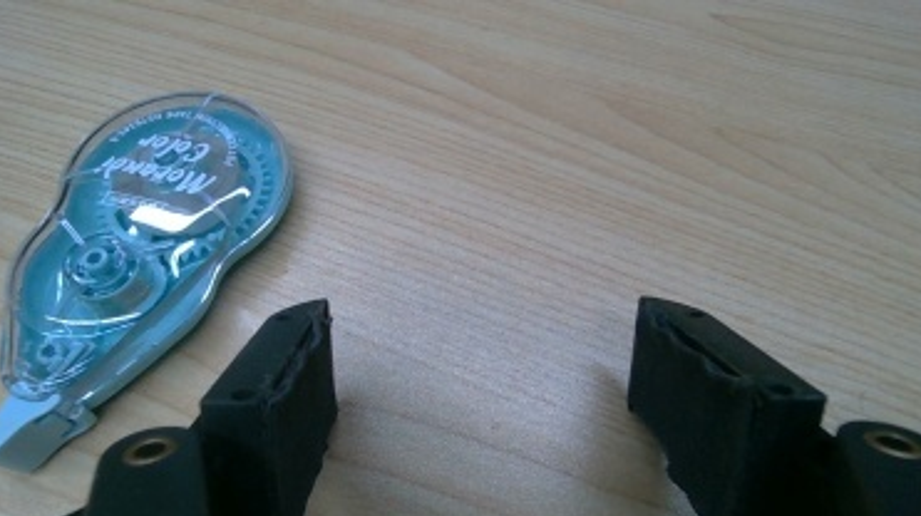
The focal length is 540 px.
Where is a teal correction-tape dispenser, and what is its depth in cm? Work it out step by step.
Location: (175, 184)
Opposite edges: (8, 392), (245, 105)
Apparent size = sqrt((245 - 8)**2 + (392 - 105)**2) = 372 px
Actual size ~ 8.1 cm
Depth = focal length * actual size / apparent size = 540 * 8.1 / 372 = 11.8 cm
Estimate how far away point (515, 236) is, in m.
0.13
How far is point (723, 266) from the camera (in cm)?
13.0
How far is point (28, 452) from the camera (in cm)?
9.9
